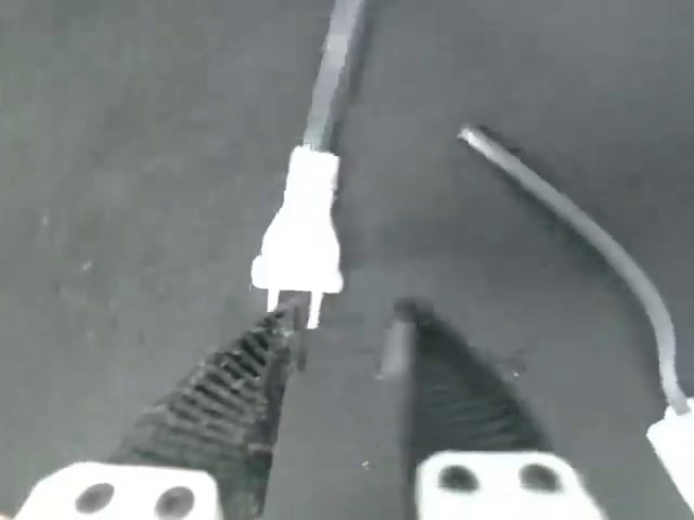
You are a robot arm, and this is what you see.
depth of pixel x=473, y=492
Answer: 7.5 centimetres
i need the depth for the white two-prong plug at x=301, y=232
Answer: 14.3 centimetres
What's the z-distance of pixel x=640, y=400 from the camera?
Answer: 17.2 centimetres
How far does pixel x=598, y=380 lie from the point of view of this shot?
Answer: 16.8 centimetres
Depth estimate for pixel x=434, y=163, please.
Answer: 13.3 centimetres
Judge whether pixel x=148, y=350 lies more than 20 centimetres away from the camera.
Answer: nope
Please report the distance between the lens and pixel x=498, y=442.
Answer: 8.4 centimetres
